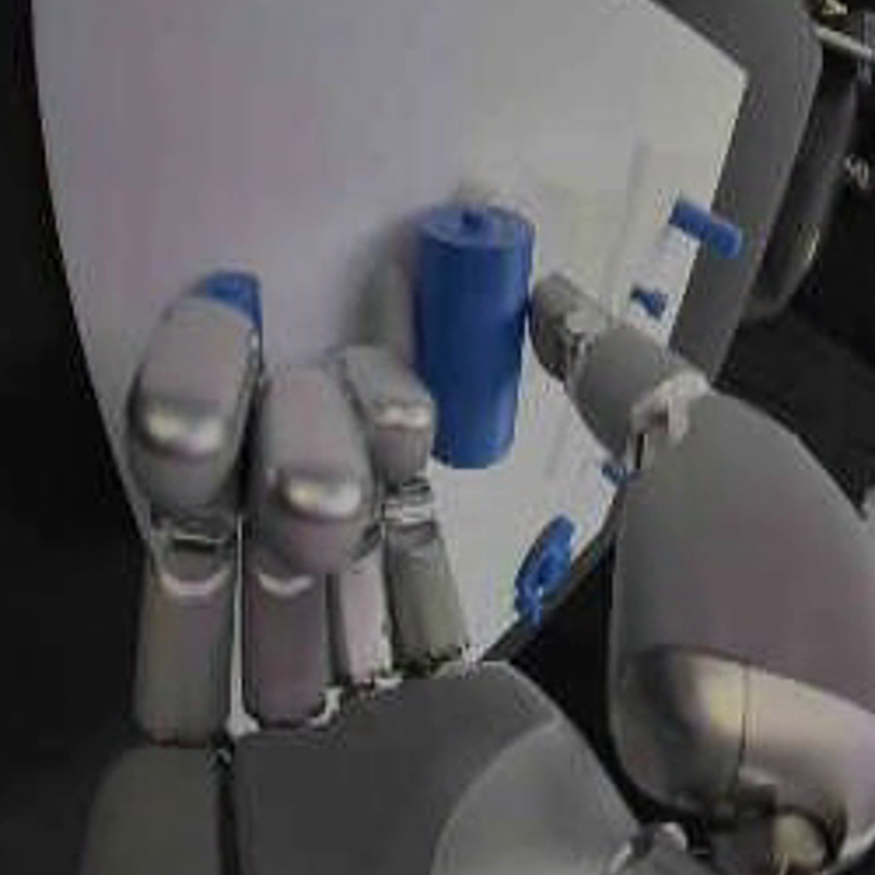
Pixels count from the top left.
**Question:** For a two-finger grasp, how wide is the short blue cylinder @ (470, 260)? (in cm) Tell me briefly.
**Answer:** 3.1 centimetres wide.

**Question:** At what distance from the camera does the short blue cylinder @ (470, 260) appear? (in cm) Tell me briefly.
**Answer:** About 12.1 centimetres from the camera.

